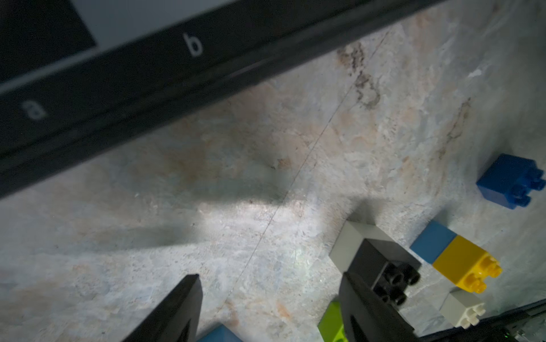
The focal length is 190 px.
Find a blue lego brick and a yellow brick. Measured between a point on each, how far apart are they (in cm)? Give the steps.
Blue lego brick: pixel (436, 236), depth ≈ 16.3 cm
Yellow brick: pixel (465, 262), depth ≈ 14.3 cm
Difference across the image ≈ 1.3 cm
Depth difference = 16.3 − 14.3 = 2.0 cm
Straight-line distance = √(difference across the image² + depth difference²) = √(1.3² + 2.0²) = 2.4 cm
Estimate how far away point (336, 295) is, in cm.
17.1
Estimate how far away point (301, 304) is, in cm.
16.1
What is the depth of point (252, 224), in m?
0.120
